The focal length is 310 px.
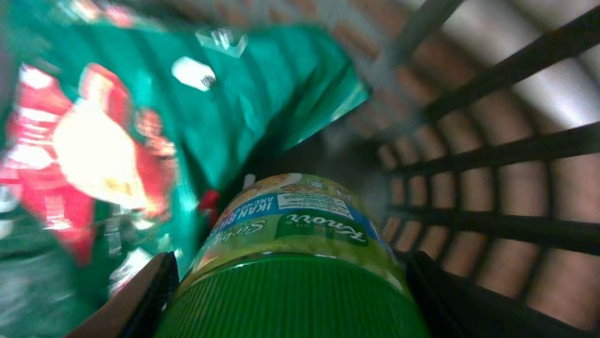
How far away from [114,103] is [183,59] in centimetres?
5.6

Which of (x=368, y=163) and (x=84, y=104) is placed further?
(x=368, y=163)

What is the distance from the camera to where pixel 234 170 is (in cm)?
21.7

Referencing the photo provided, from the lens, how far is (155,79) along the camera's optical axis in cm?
21.1

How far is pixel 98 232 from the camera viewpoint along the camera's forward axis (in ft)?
0.664

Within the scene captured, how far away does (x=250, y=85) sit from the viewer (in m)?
0.217

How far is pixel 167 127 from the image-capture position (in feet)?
0.692

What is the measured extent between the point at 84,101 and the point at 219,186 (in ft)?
0.351

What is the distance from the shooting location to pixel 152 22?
0.212 m

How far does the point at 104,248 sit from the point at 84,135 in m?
0.077

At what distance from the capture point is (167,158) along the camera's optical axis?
0.210 metres

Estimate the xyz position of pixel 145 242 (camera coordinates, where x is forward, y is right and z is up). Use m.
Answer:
(0.205, -0.103, -0.051)

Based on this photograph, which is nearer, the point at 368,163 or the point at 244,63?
the point at 244,63

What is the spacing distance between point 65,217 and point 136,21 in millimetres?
142

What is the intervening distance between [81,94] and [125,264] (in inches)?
4.67

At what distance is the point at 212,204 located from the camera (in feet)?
0.698

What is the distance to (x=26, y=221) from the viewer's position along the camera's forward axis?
19.6cm

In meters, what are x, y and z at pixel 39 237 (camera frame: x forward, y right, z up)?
(0.197, -0.168, -0.045)

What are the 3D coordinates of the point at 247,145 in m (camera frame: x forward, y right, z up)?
(0.219, -0.036, 0.016)

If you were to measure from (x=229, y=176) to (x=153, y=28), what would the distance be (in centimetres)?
11.6
